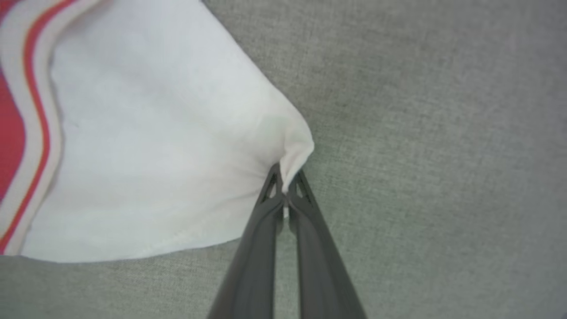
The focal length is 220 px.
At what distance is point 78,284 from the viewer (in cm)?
12.5

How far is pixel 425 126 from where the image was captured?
112mm

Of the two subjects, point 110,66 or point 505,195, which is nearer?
point 110,66

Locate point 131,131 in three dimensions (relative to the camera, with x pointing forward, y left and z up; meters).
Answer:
(0.108, 0.076, 0.013)

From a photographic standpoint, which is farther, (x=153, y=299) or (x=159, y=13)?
(x=153, y=299)

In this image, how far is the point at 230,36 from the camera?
9.6 cm

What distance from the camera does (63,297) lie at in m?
0.124

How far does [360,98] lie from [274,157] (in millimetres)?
52

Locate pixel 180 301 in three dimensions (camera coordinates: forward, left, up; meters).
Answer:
(0.129, 0.062, -0.088)

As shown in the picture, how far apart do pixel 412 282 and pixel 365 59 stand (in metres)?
0.133

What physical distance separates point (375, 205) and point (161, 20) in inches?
5.57

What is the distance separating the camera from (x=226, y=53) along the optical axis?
0.320 feet

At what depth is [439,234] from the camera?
12.4 centimetres

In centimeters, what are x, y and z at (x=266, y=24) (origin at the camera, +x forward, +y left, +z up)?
(9.9, 0.7, 6.2)

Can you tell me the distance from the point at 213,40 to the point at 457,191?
0.500 feet

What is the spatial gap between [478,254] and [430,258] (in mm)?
32

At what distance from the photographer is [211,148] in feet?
0.361

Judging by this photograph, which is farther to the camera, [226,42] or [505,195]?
[505,195]

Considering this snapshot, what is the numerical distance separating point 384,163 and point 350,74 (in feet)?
0.165

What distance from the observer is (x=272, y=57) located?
0.102 metres

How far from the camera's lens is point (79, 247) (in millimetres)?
117
